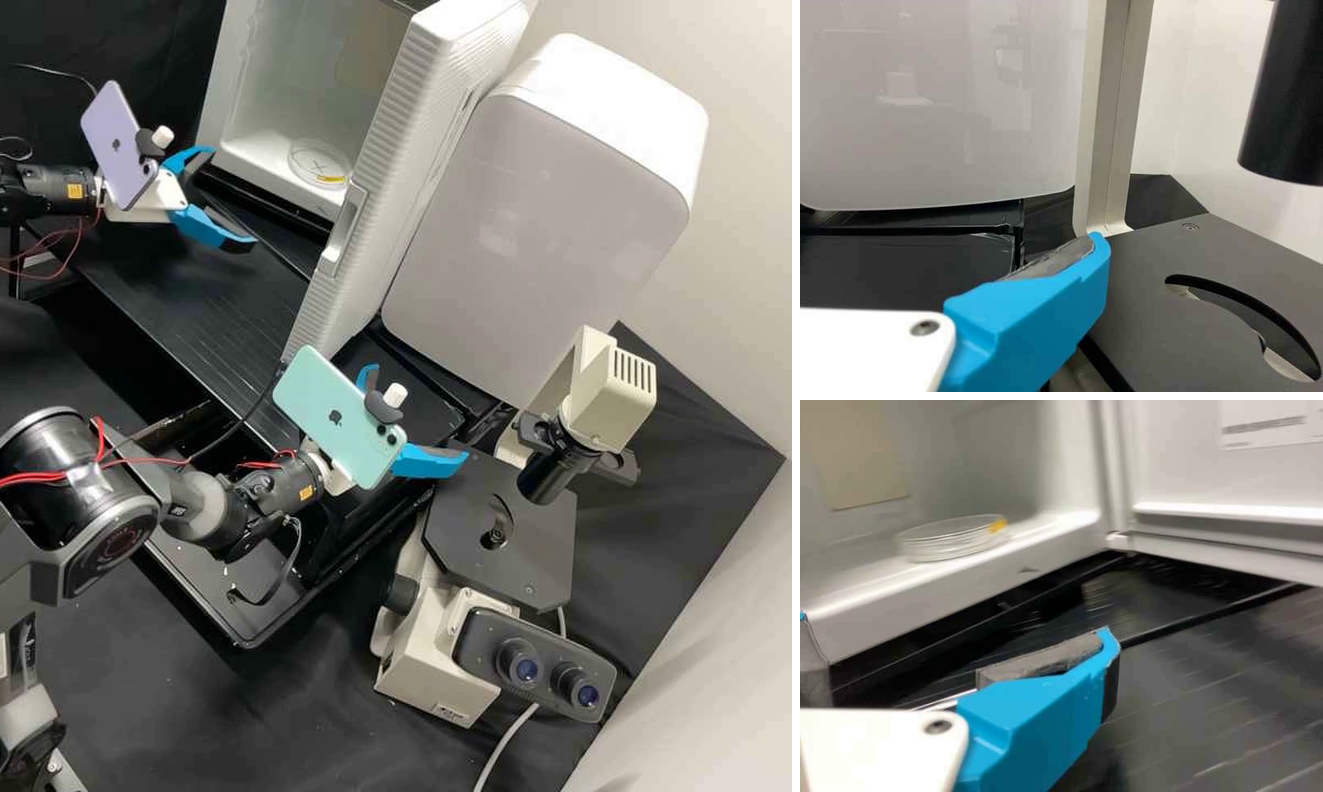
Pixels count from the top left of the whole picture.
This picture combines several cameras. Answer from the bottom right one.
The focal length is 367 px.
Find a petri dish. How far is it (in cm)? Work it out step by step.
Position in the image: (951, 536)
Edges: (898, 550), (1007, 527)
Span in pixels = √((1007 − 898)² + (550 − 527)²) = 111 px
True span ≈ 9.4 cm
Distance from the camera = focal length × true span ÷ span in pixels = 367 × 9.4 ÷ 111 = 31.1 cm
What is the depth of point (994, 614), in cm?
31.4
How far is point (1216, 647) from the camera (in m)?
0.247
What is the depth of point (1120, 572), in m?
0.407
